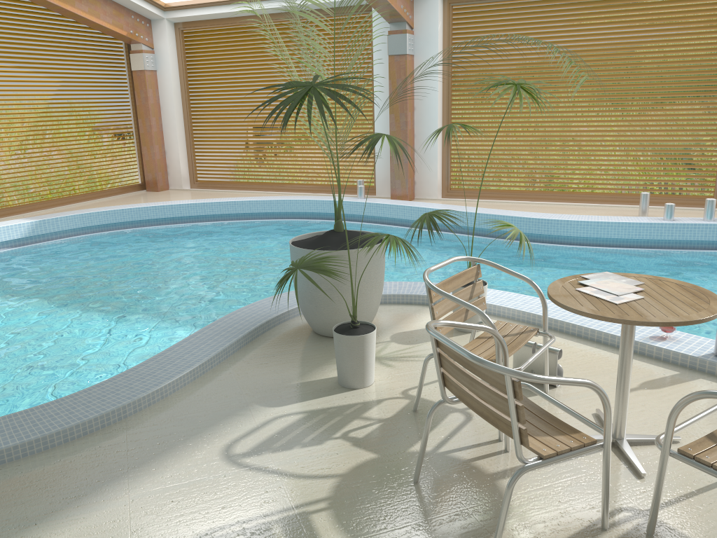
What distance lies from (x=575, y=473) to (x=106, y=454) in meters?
2.12

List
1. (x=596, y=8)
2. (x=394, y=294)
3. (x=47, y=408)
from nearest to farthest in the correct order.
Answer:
(x=47, y=408) < (x=394, y=294) < (x=596, y=8)

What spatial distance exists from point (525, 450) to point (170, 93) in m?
10.4

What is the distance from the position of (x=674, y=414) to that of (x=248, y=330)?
277 centimetres

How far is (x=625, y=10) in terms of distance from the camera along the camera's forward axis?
8.52m

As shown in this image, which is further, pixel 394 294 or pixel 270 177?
pixel 270 177

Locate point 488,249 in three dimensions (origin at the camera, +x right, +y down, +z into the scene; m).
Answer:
(1.60, -0.24, 7.64)

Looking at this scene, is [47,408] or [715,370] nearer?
[47,408]

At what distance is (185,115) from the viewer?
1166 cm

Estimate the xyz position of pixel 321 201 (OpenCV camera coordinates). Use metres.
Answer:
(-0.58, -1.06, 9.71)

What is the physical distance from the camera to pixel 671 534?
2.27 metres

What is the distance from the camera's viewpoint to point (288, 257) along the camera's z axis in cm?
756

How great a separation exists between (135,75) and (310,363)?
9252 mm

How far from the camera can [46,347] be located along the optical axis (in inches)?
194

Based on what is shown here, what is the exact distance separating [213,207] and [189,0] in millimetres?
3829

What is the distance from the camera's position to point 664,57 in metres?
8.49

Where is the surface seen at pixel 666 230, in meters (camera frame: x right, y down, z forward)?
(3.61, -0.46, 7.28)

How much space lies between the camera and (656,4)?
330 inches

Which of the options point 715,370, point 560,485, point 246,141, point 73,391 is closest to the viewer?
point 560,485

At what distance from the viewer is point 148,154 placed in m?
11.6

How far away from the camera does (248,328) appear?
425 centimetres

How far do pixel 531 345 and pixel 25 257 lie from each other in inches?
272

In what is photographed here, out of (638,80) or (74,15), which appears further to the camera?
(74,15)
